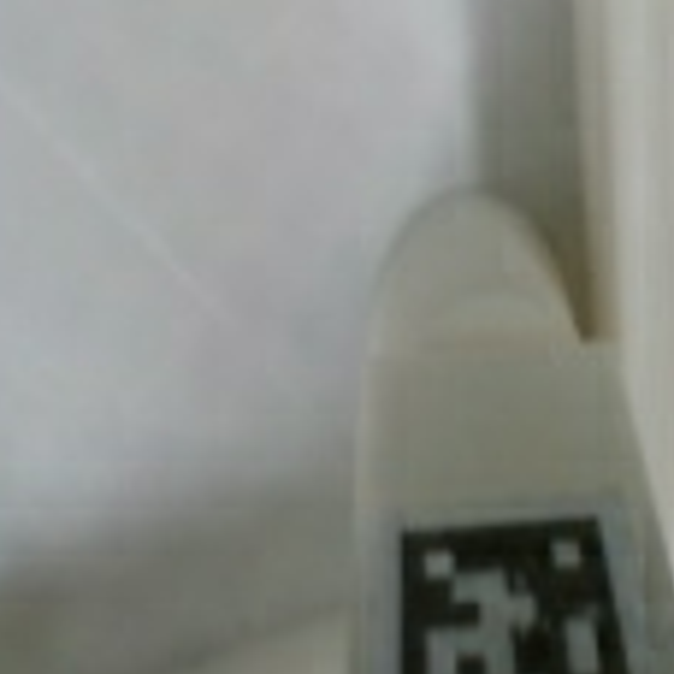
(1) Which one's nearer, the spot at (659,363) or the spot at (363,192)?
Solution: The spot at (659,363).
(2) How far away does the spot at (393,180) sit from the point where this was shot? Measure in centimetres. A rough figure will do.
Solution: 14 cm.
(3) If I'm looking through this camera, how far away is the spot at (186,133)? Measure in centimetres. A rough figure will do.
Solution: 14 cm.
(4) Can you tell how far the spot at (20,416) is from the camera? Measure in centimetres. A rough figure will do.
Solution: 15 cm.
